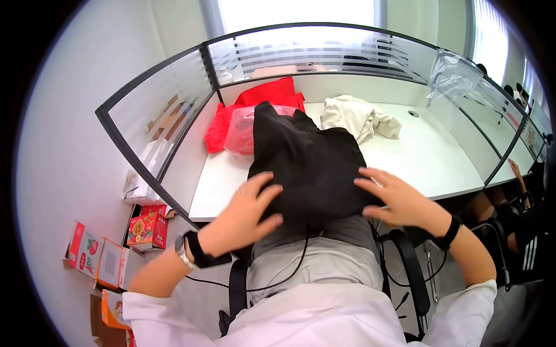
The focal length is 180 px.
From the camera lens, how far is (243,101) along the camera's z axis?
648 mm

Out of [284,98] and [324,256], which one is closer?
[324,256]

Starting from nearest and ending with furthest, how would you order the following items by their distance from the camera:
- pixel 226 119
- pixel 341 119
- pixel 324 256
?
pixel 324 256 → pixel 341 119 → pixel 226 119

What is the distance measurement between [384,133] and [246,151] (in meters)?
0.45

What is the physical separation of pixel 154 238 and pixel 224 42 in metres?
1.44

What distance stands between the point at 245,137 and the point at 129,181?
1.52 metres

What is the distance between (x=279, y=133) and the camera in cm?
37.6

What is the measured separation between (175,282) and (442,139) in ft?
3.21

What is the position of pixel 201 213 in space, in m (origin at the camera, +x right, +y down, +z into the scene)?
(-0.305, 0.097, 0.574)

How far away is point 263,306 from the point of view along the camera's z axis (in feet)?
0.95

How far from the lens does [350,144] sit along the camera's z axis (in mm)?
469

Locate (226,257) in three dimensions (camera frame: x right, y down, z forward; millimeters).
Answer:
(-117, 137, 306)

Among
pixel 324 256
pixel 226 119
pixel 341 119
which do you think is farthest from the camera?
pixel 226 119

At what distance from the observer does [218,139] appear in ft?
1.75

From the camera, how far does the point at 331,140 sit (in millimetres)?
481

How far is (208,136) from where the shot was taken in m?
0.51

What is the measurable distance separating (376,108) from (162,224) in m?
1.67

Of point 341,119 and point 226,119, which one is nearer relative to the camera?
point 341,119

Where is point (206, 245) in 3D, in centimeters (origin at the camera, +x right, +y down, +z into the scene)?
(-13.1, 9.6, 25.3)

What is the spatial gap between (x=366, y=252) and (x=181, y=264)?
0.44 metres

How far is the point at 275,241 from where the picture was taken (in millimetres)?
485

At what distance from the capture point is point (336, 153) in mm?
462
